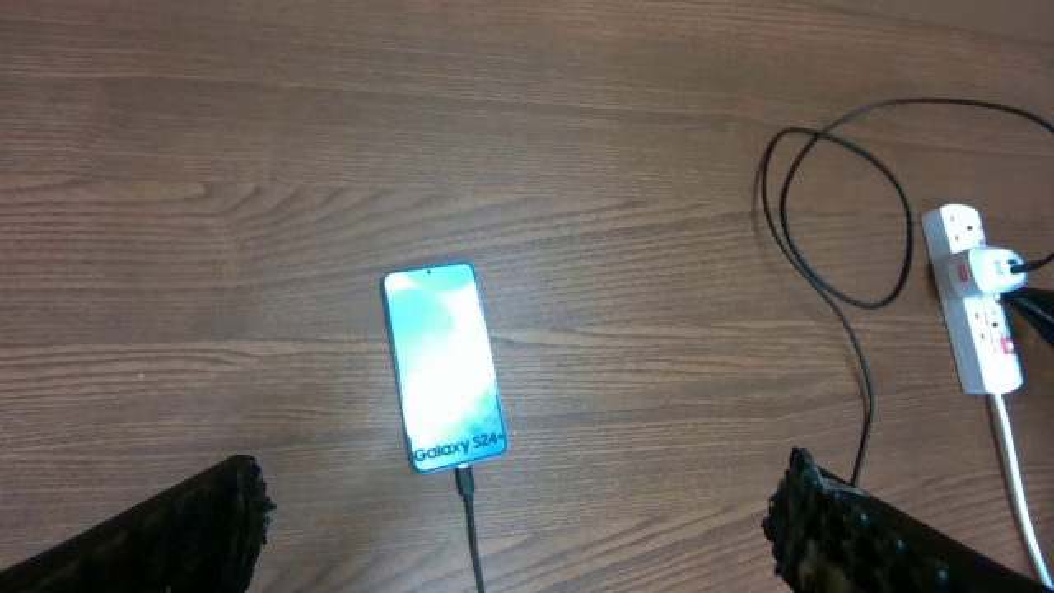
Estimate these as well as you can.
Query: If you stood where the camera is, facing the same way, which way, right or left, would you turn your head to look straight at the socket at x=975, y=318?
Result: right
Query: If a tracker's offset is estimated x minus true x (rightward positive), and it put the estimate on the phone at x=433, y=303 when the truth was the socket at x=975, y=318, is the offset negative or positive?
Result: negative
